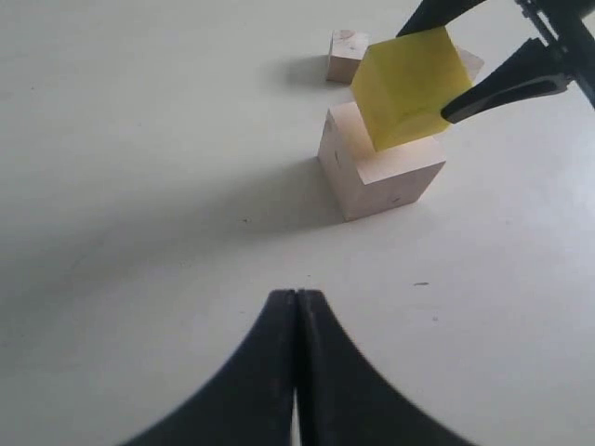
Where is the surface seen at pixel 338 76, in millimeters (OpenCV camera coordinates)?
(48, -139, 507)

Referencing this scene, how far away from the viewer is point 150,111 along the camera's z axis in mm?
475

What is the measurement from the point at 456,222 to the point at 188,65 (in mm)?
329

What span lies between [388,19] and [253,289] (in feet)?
1.224

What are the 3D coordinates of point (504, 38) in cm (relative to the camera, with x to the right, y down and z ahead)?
(25.6, -20.1, 56.6)

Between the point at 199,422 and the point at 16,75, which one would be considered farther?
the point at 16,75

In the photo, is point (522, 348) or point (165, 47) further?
point (165, 47)

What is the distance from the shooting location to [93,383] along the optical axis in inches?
14.09

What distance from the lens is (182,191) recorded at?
438 millimetres

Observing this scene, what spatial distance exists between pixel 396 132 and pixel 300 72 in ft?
0.748

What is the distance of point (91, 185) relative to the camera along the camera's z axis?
43.3 centimetres

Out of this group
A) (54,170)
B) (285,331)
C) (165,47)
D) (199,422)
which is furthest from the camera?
(165,47)

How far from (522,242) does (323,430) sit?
44.0 centimetres

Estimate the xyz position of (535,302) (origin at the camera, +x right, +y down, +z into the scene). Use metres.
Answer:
(0.217, 0.091, 0.419)

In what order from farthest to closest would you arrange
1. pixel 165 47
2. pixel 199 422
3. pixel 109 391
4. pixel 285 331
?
pixel 165 47
pixel 109 391
pixel 285 331
pixel 199 422

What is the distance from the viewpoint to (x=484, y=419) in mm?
371

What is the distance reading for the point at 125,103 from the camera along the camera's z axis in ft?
1.566

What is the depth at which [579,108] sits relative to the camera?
52.7 centimetres

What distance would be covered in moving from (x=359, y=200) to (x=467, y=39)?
0.986 feet

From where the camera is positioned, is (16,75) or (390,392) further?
(16,75)

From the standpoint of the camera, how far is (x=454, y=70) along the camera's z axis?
30.4cm

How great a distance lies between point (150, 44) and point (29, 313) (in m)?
0.306

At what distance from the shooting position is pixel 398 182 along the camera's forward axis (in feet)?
1.279
